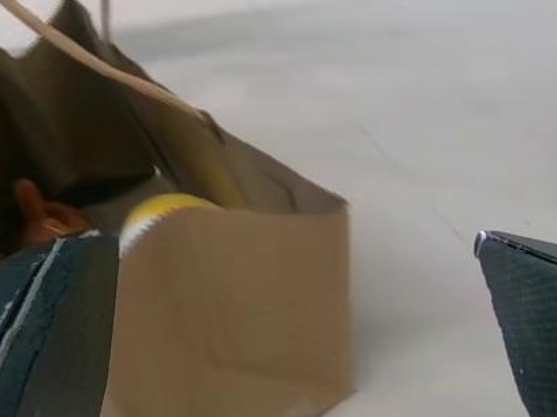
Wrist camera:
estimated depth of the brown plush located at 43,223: 291 millimeters
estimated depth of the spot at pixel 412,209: 347 millimeters
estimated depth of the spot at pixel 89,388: 77 millimeters
